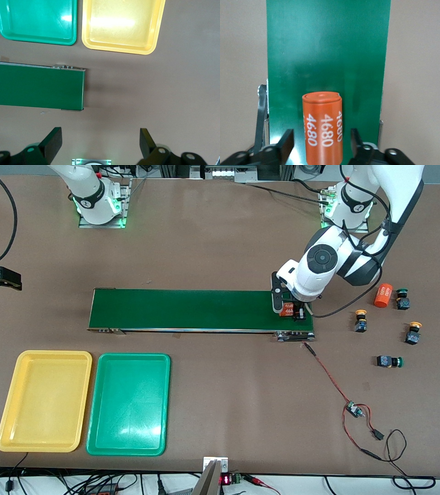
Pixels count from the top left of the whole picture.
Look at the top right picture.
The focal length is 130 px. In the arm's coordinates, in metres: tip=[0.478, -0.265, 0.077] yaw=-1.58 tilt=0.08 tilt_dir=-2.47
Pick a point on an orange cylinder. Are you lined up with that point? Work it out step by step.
Orange cylinder: pixel (322, 127)
Where the gripper would land: (322, 134)
Offset right in the picture: about 0.001 m
Offset up in the picture: about 0.021 m
Picture right, in the arm's axes = (cos(yaw), sin(yaw)) = (cos(-1.58), sin(-1.58)) = (-0.009, -1.000)
Picture up, in the arm's axes = (-sin(yaw), cos(yaw)) = (1.000, -0.009)
Move = offset right * picture right + offset up * picture up = 0.001 * (-0.009, -1.000) + 0.021 * (1.000, -0.009) = (0.021, -0.001) m
Target = tip + move = (0.478, -0.265) + (0.021, -0.001) = (0.499, -0.266) m
Length of the move = sqrt(0.021^2 + (-0.001)^2) = 0.021 m
Lined up (within 0.02 m)? 0.021 >= 0.02, so no
